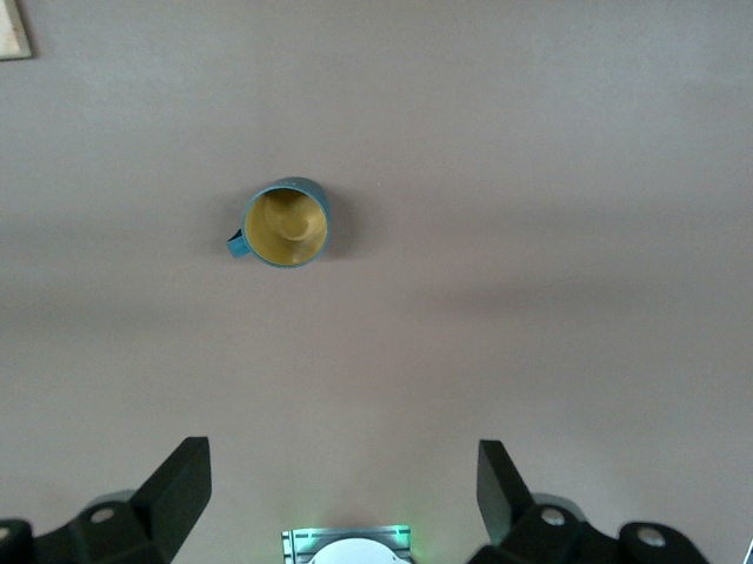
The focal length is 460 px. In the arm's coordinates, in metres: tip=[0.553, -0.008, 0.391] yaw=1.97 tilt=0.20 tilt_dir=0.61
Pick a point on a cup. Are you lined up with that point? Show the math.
Cup: pixel (284, 229)
Going straight down, the gripper lands at: (351, 231)
Gap right in the picture ~ -0.079 m
Gap up in the picture ~ 0.004 m
Picture right, in the arm's axes = (cos(yaw), sin(yaw)) = (cos(1.97), sin(1.97)) = (-0.389, 0.921)
Picture up, in the arm's axes = (-sin(yaw), cos(yaw)) = (-0.921, -0.389)
Move = gap right * picture right + gap up * picture up = -0.079 * (-0.389, 0.921) + 0.004 * (-0.921, -0.389) = (0.027, -0.074) m
New position = tip + move = (0.553, -0.008) + (0.027, -0.074) = (0.580, -0.082) m
Length of the move = sqrt(0.027**2 + (-0.074)**2) = 0.079 m
Lined up (within 0.02 m)? 0.079 >= 0.02, so no
